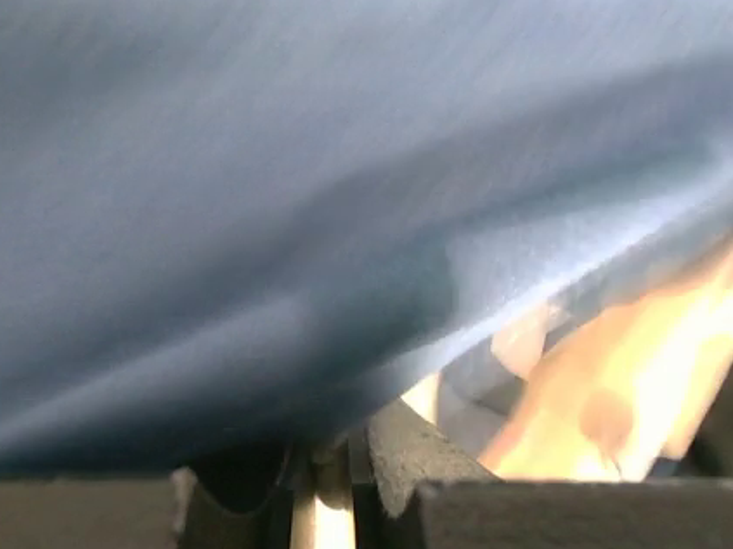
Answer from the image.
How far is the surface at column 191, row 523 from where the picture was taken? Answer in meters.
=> approximately 0.037 m
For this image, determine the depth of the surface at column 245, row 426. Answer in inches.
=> approximately 3.6 in
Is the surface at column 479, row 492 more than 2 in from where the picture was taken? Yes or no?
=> no
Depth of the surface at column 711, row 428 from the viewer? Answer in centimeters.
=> approximately 29.1 cm
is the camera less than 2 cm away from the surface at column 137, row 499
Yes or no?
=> no
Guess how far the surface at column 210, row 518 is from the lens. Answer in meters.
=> approximately 0.040 m
